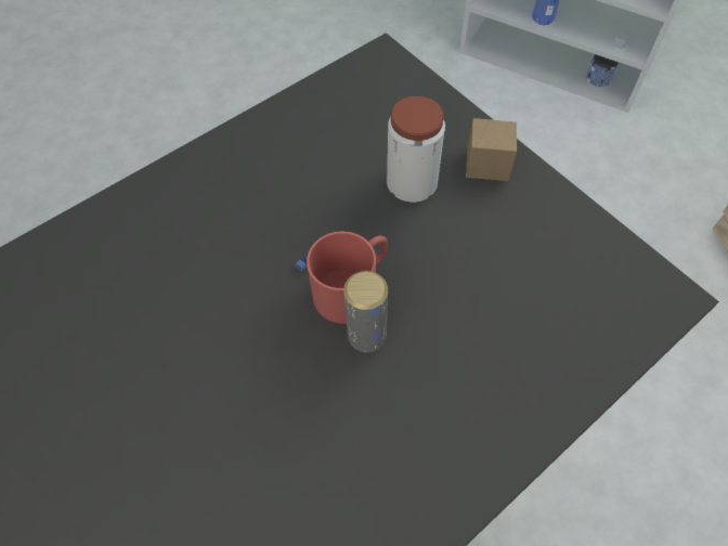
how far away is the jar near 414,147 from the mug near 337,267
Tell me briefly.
Straight line: 0.201m.
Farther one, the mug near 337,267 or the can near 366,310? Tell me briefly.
The mug.
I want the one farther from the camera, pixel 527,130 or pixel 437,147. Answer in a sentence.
I'd go with pixel 527,130.
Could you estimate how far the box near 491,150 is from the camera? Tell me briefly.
Maybe 0.961m.
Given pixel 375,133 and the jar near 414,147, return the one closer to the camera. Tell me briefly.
Going with the jar near 414,147.
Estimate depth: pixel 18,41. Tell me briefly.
2.349m from the camera.
